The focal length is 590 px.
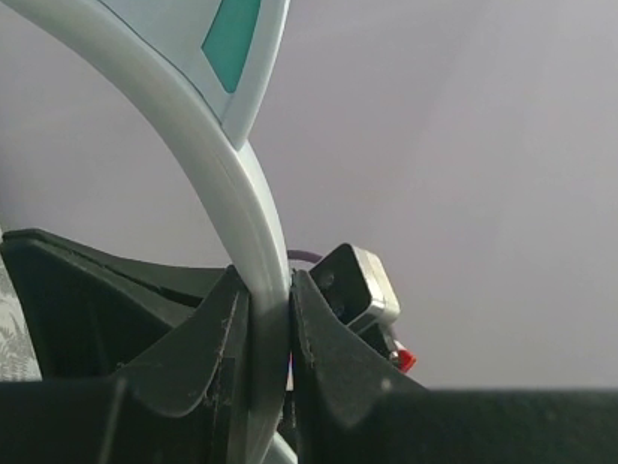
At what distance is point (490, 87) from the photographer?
2.504ft

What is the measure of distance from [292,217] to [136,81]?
0.692 metres

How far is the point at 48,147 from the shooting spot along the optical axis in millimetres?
812

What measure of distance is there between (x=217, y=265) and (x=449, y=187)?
332 mm

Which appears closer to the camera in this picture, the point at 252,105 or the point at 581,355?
the point at 252,105

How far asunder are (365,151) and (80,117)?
404mm

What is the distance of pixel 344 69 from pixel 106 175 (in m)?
0.362

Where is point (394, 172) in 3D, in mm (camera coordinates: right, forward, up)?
(112, 782, 79)

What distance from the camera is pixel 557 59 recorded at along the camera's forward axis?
75.3cm

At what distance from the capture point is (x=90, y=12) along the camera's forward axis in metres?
0.102

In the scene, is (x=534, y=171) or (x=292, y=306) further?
(x=534, y=171)

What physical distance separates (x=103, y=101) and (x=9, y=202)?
204 millimetres

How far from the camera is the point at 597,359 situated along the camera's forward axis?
802 millimetres

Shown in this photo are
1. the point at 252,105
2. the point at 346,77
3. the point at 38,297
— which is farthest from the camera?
the point at 346,77

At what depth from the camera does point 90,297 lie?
8.46 inches

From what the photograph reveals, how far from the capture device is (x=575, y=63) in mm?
752

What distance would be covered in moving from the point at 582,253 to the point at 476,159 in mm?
184

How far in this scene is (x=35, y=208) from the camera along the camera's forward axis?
0.822m

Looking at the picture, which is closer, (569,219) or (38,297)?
(38,297)

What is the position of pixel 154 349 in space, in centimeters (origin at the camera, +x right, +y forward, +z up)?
(-2.4, 9.0, -1.8)

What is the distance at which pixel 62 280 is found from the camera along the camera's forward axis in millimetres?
210

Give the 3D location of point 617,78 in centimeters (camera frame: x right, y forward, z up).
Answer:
(38.8, 75.1, 19.4)

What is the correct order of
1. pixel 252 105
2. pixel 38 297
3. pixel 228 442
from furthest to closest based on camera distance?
pixel 38 297, pixel 252 105, pixel 228 442
